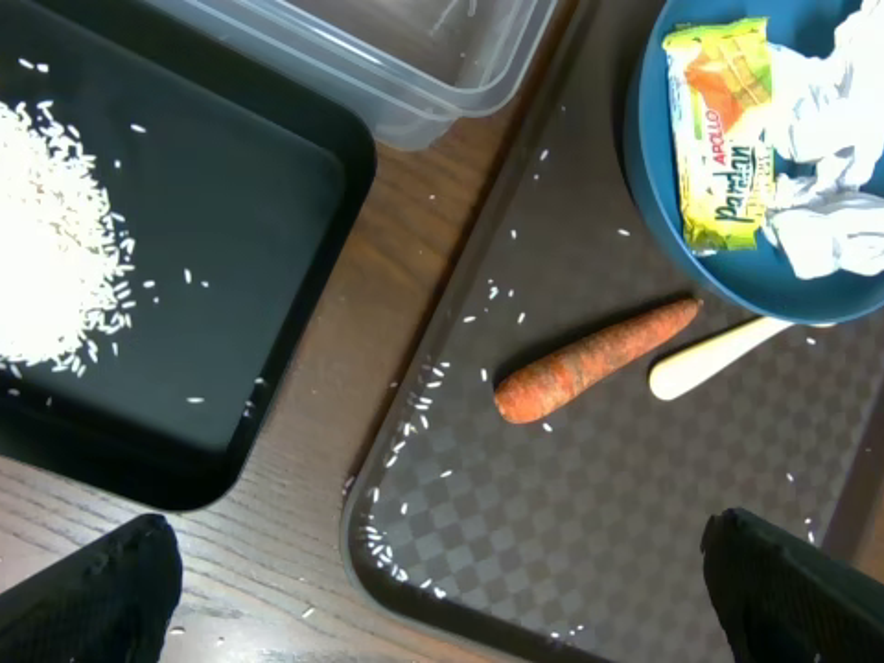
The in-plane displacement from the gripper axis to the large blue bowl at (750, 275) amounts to 17 centimetres right and 5 centimetres down.
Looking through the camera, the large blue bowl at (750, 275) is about 33 centimetres away.
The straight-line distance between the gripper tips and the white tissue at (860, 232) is 33 centimetres.
